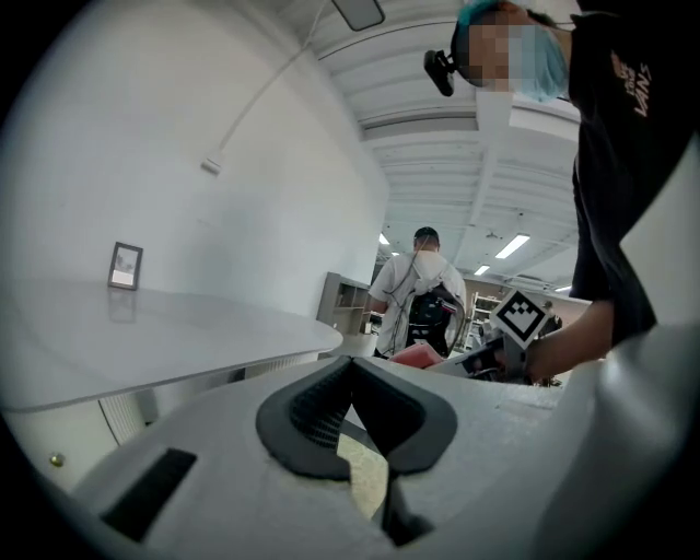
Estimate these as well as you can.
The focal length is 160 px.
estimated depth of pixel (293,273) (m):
1.05
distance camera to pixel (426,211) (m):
2.75
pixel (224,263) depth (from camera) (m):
0.66
